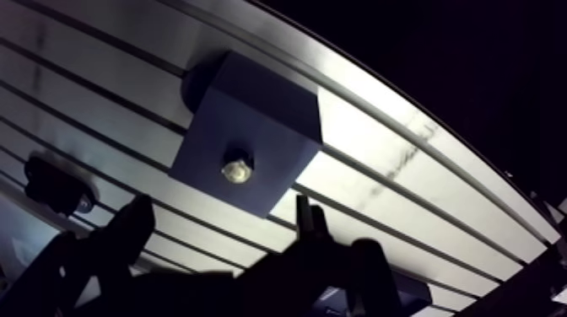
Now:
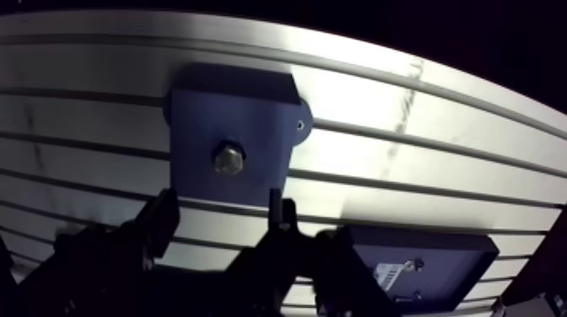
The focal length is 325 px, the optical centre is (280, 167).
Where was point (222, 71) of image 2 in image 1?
[256, 73]
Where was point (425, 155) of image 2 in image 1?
[403, 204]
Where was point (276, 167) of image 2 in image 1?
[277, 187]
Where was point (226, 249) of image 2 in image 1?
[194, 222]
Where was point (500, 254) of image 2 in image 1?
[432, 304]
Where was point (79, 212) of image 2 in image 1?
[61, 144]
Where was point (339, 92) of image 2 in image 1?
[353, 127]
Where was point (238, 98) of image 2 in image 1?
[269, 118]
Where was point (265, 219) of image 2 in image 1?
[238, 208]
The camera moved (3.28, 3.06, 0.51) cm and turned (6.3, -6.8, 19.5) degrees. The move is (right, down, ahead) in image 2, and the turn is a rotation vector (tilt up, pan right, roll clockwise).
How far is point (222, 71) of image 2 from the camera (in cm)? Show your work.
Match in image 1: (256, 73)
Lens distortion: small
Corrected for the turn = (256, 73) rotated by (-6.3, 6.8, -19.5) degrees = (271, 117)
Shift in x = 271 - 222 = 49 px
Pixels from centre = 271 - 280 = -9 px
Depth = (focal length * move right - pixels from centre * move ahead) / shift = (325 * 3.28 - (-9) * 0.51) / 49 = (1066 - (-4.59)) / 49 = 1070.59 / 49 = 21.8 cm
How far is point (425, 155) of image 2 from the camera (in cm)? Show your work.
Match in image 1: (403, 204)
Lens distortion: too large to triangulate
Estimated depth ≈ 28.0 cm
